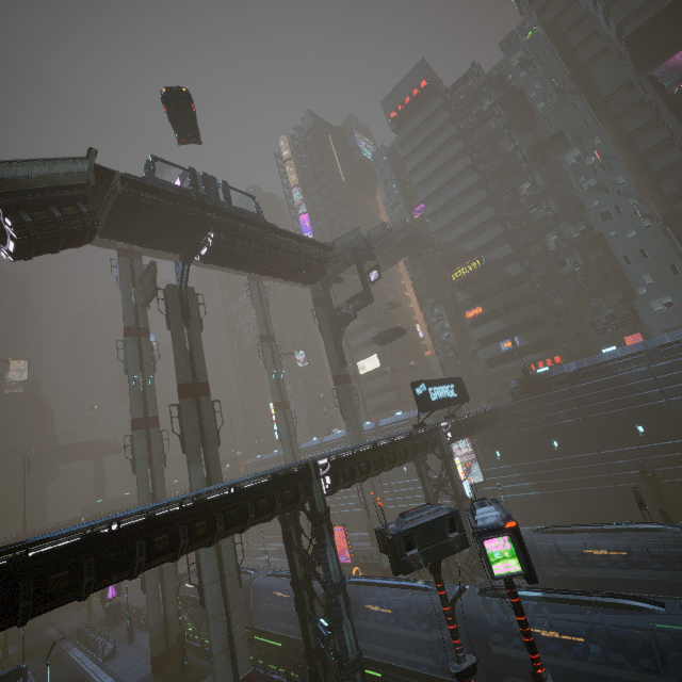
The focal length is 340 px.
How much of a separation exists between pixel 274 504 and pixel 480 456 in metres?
29.6

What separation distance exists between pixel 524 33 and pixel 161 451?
69789mm

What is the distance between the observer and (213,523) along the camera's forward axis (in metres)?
12.7

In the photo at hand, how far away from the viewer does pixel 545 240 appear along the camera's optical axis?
1780 inches

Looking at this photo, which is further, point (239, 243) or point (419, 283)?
point (419, 283)

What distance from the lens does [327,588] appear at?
50.3 feet

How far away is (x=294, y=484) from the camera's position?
638 inches

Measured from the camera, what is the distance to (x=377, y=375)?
208 feet

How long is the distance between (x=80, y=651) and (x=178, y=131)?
158ft

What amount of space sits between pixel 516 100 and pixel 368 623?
63636mm

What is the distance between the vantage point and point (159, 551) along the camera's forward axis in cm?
1140

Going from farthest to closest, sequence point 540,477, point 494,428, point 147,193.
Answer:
point 494,428 > point 540,477 > point 147,193

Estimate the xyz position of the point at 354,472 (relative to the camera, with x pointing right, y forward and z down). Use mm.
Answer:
(723, 18516, 7146)

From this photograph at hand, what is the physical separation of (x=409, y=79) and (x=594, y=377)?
54.8 metres

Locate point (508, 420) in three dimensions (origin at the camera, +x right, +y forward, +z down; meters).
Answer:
(17.53, 35.62, 8.29)

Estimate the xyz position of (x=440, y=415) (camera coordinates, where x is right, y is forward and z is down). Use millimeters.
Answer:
(12044, 41219, 8952)

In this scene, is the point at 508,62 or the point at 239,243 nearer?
the point at 239,243

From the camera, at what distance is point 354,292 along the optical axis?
66.1 metres

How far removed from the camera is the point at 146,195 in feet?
68.8

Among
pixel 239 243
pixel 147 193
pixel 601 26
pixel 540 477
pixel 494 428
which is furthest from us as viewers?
pixel 601 26

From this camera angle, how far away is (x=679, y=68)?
4762 centimetres

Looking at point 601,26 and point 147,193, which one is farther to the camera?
point 601,26

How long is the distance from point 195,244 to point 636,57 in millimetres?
50701
